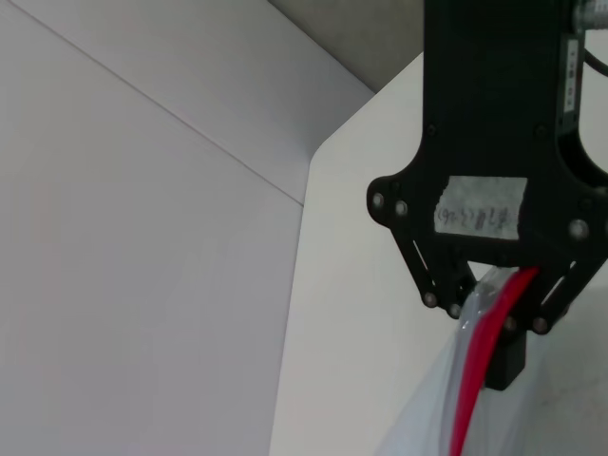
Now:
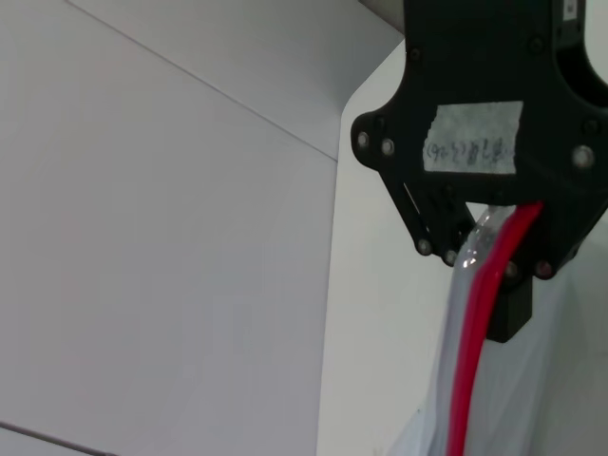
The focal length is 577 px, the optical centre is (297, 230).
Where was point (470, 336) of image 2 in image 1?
[468, 385]
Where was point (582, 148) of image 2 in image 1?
[578, 222]
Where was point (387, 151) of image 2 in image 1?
[400, 212]
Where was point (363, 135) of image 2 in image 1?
[378, 196]
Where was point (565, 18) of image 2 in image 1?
[565, 110]
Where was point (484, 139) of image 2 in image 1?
[491, 208]
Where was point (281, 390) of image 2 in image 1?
[246, 432]
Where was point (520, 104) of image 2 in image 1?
[524, 180]
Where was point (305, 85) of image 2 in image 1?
[276, 131]
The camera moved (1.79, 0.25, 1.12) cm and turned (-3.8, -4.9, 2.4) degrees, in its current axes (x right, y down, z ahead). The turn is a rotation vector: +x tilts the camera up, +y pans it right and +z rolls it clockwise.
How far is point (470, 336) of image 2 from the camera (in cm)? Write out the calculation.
Match in image 1: (468, 385)
Lens distortion: small
Without the rotation = (468, 385) rotated by (3.8, 4.9, -2.4) degrees = (526, 340)
Disparity in x = 526 - 470 = 56 px
Pixels from centre = 526 - 297 = 229 px
Depth = (focal length × move right - pixels from centre × move ahead) / disparity = (577 × 1.79 - 229 × 1.12) / 56 = (1032.83 - 256.48) / 56 = 776.35 / 56 = 13.9 cm
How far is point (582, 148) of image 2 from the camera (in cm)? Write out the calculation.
Match in image 1: (578, 222)
Lens distortion: small
Without the rotation = (578, 222) rotated by (3.8, 4.9, -2.4) degrees = (642, 169)
Disparity in x = 642 - 582 = 60 px
Pixels from centre = 642 - 297 = 345 px
Depth = (focal length × move right - pixels from centre × move ahead) / disparity = (577 × 1.79 - 345 × 1.12) / 60 = (1032.83 - 386.4) / 60 = 646.43 / 60 = 10.8 cm
